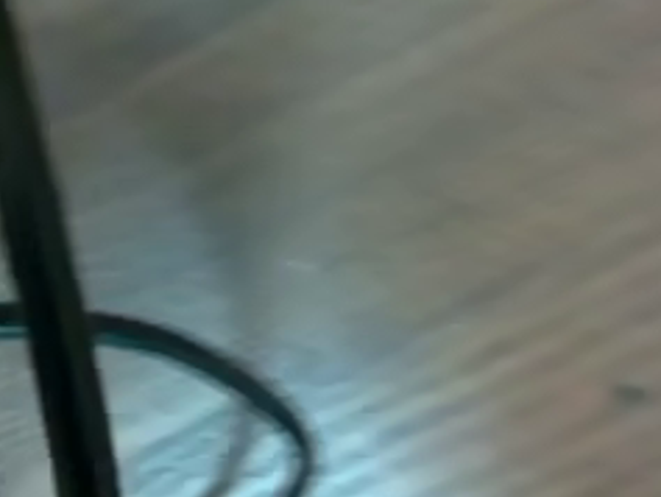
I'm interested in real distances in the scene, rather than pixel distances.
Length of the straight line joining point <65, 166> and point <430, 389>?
3.9 in.
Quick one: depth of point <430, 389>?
8.7 in.
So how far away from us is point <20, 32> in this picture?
6.8 in.
